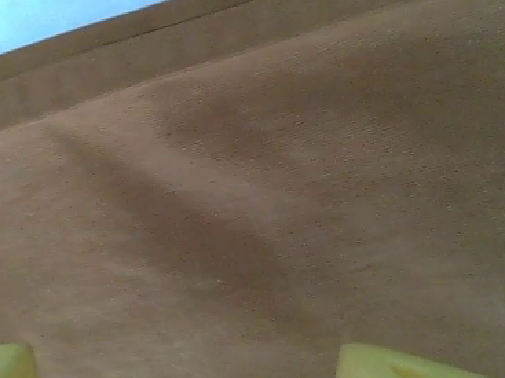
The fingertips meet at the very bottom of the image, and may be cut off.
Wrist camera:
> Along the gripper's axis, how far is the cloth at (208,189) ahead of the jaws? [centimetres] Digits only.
7.7
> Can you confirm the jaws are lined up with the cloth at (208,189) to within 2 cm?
Yes.
